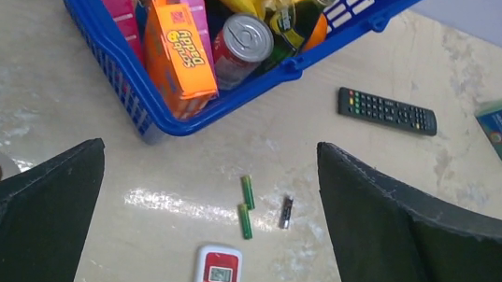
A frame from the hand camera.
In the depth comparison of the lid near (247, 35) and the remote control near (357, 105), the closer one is the lid.
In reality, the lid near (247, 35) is 6.3 centimetres wide.
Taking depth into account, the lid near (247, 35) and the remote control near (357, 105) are 24.4 centimetres apart.
